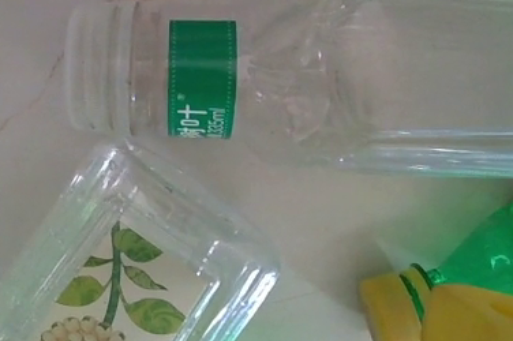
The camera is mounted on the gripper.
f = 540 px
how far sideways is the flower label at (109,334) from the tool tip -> It comes to 17 mm left.
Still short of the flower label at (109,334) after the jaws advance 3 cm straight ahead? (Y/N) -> N.
